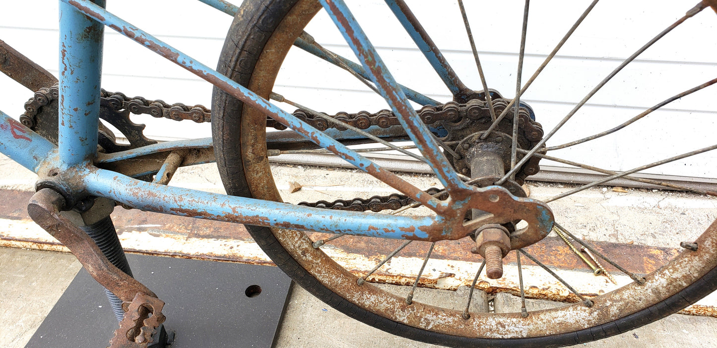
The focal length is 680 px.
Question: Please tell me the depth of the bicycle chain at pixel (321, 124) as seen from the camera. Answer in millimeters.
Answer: 506 millimeters from the camera.

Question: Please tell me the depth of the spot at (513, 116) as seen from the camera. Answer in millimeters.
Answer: 493 millimeters from the camera.

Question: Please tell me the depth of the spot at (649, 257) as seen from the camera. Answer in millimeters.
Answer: 679 millimeters from the camera.

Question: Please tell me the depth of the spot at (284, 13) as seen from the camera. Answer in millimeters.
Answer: 408 millimeters from the camera.

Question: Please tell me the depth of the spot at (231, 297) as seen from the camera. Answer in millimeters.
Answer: 639 millimeters from the camera.

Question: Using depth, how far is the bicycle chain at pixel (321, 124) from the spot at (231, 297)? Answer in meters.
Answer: It comes to 0.223 meters.

